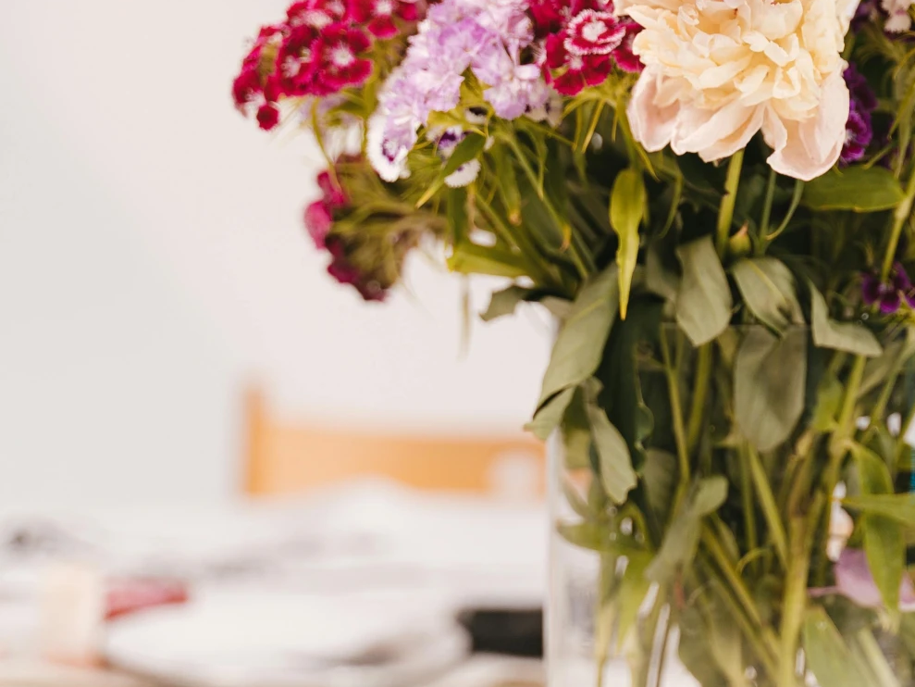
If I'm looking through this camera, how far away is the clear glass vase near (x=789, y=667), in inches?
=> 38.2 in.
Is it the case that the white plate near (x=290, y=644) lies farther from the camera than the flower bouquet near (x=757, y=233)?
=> Yes.
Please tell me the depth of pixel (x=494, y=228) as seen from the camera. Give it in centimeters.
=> 99.3 cm.
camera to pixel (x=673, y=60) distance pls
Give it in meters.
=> 0.905 m.
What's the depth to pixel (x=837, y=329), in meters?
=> 0.954 m.
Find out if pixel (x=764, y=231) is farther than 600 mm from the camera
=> Yes.
